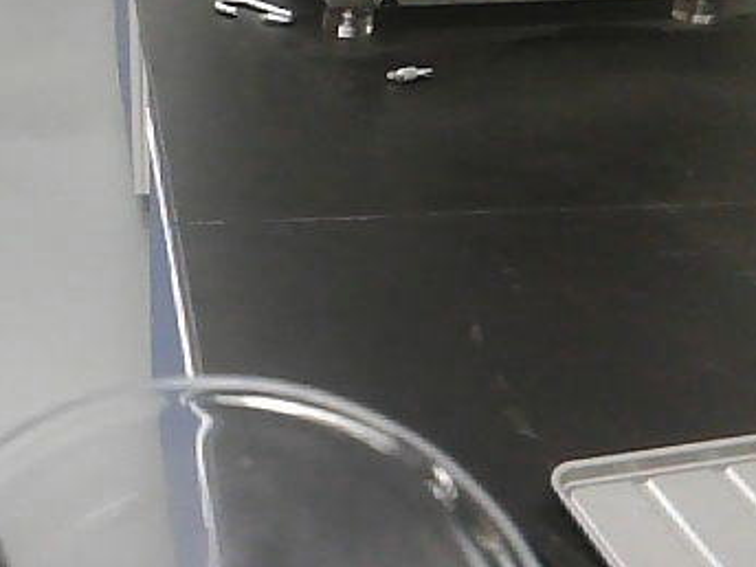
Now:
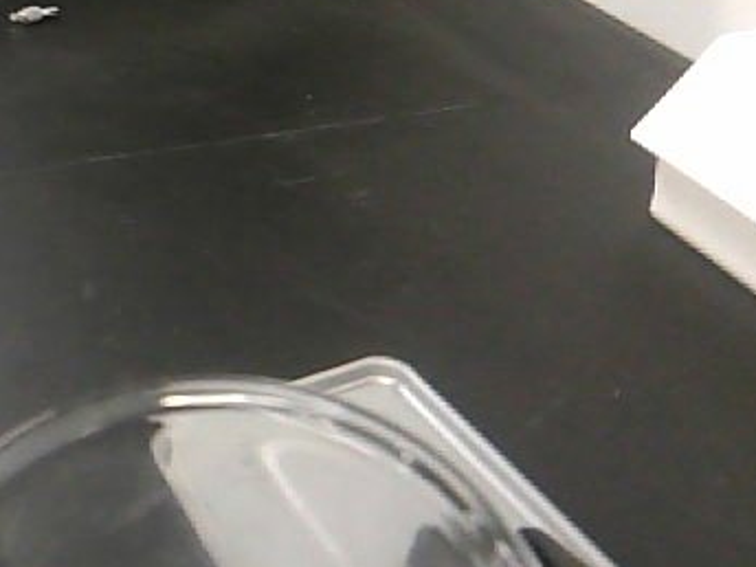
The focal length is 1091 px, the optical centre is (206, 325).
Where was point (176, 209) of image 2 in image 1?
[558, 267]
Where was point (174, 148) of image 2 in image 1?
[552, 209]
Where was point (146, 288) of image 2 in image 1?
[533, 337]
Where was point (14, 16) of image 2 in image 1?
[391, 74]
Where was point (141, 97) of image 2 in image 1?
[515, 159]
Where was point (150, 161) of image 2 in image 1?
[529, 219]
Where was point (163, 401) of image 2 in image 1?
moved
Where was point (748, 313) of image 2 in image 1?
out of view
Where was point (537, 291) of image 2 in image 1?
out of view
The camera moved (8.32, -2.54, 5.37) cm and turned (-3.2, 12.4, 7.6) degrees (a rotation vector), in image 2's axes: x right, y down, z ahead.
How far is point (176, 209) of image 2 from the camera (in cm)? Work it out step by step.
In image 1: (558, 267)
Lens distortion: small
Without the rotation = (558, 267) rotated by (3.2, -12.4, -7.6) degrees = (298, 180)
Disparity in x = 298 - 176 = 122 px
Pixels from centre = 298 - 206 = 92 px
Depth = (focal length · move right - pixels from centre · move ahead) / disparity = (1091 · 8.32 - 92 · 5.37) / 122 = (9077.12 - 494.04) / 122 = 8583.08 / 122 = 70.4 cm
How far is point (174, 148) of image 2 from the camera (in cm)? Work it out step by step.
In image 1: (552, 209)
Lens distortion: small
Without the rotation = (552, 209) rotated by (3.2, -12.4, -7.6) degrees = (286, 125)
Disparity in x = 286 - 174 = 112 px
Pixels from centre = 286 - 206 = 80 px
Depth = (focal length · move right - pixels from centre · move ahead) / disparity = (1091 · 8.32 - 80 · 5.37) / 112 = (9077.12 - 429.6) / 112 = 8647.52 / 112 = 77.2 cm
